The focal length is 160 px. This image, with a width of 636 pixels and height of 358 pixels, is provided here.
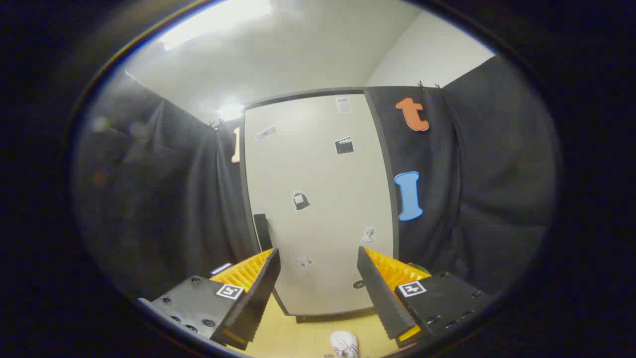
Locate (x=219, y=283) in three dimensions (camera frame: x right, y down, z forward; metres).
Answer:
(-0.066, 0.072, 0.069)

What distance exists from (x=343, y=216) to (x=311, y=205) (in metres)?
0.080

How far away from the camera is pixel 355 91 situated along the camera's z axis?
0.395m

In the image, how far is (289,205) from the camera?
0.374 meters

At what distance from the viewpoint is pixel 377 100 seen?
886 millimetres

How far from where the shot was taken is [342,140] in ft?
1.255

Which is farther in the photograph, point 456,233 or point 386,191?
point 456,233

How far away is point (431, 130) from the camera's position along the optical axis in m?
0.814

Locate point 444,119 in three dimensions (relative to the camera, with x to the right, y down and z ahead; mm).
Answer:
(826, -511, 782)

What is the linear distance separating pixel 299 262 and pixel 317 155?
1.011 feet

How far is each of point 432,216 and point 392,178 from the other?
0.732 meters

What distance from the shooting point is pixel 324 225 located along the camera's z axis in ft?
1.216

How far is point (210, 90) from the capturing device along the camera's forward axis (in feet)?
4.830

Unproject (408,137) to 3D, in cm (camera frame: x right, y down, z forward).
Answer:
(52.1, -33.4, 85.4)

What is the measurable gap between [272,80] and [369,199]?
2197 mm

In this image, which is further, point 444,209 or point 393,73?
point 393,73

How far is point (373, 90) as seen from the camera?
2.933 feet

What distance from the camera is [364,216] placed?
1.217ft

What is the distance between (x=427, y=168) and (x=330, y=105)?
0.773 meters

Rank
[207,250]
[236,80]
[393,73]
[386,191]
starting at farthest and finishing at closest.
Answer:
[236,80] → [393,73] → [207,250] → [386,191]

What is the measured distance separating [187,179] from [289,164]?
2.601 feet

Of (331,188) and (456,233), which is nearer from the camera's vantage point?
(331,188)

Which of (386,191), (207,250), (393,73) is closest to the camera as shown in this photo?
(386,191)
